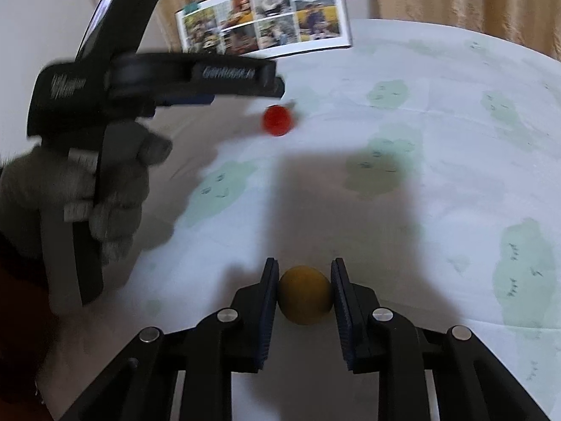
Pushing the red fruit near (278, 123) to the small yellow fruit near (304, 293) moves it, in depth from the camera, closer
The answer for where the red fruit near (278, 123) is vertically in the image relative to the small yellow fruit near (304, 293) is up.
